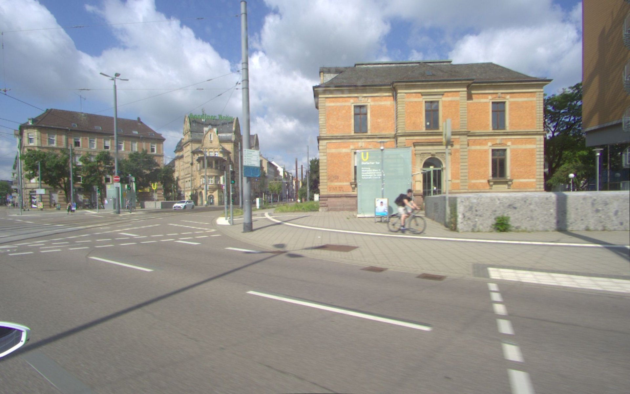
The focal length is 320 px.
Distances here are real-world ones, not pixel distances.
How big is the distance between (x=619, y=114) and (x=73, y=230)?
43.2 metres

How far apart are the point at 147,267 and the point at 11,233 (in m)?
11.6

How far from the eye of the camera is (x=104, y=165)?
217 feet

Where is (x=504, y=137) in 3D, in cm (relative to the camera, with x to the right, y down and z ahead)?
(1681, -564, 2870)

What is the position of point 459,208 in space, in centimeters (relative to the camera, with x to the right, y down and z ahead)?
(558, 22, 1244)

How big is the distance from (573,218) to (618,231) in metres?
1.50

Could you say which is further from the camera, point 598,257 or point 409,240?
point 409,240

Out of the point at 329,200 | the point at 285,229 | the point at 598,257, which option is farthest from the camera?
the point at 329,200

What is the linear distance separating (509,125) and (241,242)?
89.6 ft

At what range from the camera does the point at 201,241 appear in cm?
1213

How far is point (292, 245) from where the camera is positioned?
1095cm

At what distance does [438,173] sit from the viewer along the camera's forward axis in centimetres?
3425

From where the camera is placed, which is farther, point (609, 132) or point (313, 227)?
point (609, 132)

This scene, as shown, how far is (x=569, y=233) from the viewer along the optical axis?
11.3 m

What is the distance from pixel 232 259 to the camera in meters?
8.47

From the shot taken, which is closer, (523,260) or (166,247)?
(523,260)

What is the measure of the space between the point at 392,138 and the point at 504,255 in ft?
72.3

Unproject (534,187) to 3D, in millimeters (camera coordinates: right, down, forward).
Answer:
(19528, -1309, 28700)

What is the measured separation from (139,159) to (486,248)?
6910 cm

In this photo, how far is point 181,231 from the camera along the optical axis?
15.7 metres

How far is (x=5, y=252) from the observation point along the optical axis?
356 inches

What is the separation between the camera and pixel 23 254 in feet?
29.0

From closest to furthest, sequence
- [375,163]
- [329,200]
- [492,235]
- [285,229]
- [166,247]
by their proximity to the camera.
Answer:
[166,247]
[492,235]
[285,229]
[375,163]
[329,200]
